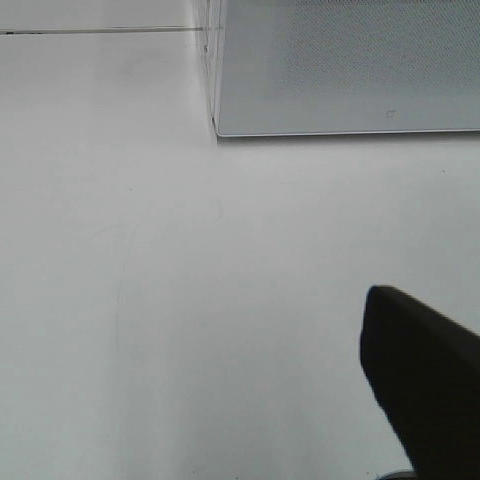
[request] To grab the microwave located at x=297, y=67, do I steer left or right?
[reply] Confirmed: right.
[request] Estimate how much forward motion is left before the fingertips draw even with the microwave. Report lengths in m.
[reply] About 0.381 m along the axis.
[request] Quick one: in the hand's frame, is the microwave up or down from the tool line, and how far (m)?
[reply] I'd say 0.040 m up.
